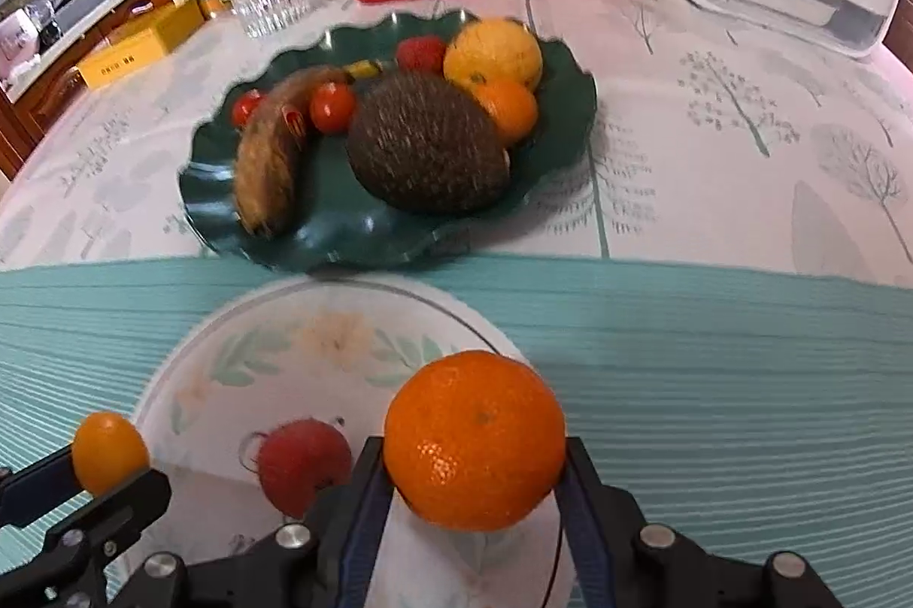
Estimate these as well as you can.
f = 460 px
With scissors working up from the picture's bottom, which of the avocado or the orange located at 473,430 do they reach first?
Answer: The orange
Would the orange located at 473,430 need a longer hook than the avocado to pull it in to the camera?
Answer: No
